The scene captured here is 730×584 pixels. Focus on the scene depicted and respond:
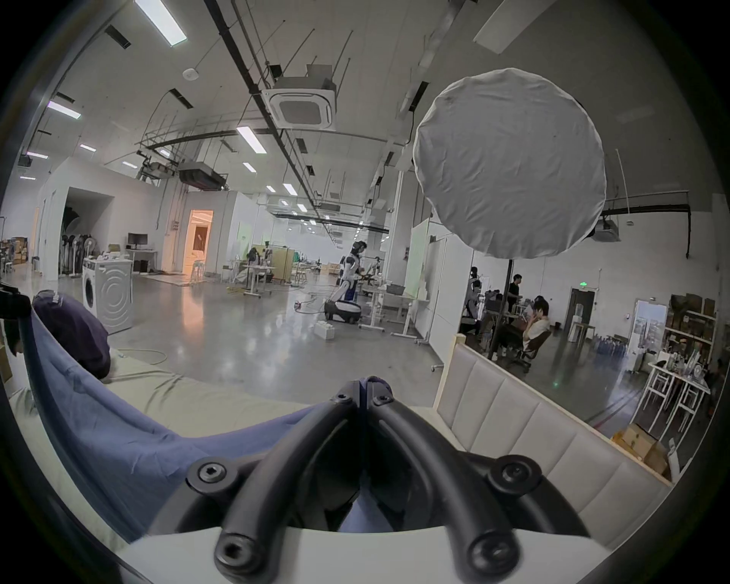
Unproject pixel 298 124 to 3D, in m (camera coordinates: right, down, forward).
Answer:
(-1.057, -2.666, 2.660)

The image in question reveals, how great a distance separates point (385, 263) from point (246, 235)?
15.775ft

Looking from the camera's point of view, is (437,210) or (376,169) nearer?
(437,210)

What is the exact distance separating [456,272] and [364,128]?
4859 millimetres

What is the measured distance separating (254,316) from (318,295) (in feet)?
8.653

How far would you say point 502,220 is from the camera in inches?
29.92

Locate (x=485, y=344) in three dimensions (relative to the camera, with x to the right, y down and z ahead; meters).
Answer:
(2.335, 1.016, 3.704)

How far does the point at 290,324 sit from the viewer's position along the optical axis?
11.241ft

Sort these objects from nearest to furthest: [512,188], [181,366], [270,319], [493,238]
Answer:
[512,188]
[493,238]
[181,366]
[270,319]

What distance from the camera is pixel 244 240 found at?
647.5cm

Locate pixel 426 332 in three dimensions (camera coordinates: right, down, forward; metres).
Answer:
(1.027, 0.662, 3.462)

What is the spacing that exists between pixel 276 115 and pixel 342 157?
4.226 meters

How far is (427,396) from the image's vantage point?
6.051 ft

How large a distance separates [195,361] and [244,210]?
20.243 feet

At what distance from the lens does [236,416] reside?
644 mm

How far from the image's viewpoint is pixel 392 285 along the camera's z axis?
12.103 feet

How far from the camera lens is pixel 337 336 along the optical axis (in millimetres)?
3214

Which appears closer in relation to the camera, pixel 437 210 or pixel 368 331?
pixel 437 210

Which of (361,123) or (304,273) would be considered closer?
(361,123)

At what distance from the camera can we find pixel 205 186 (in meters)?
5.129

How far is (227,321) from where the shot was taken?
292.4 centimetres

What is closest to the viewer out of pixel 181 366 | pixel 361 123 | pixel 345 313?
pixel 181 366

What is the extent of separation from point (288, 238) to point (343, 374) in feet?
19.122
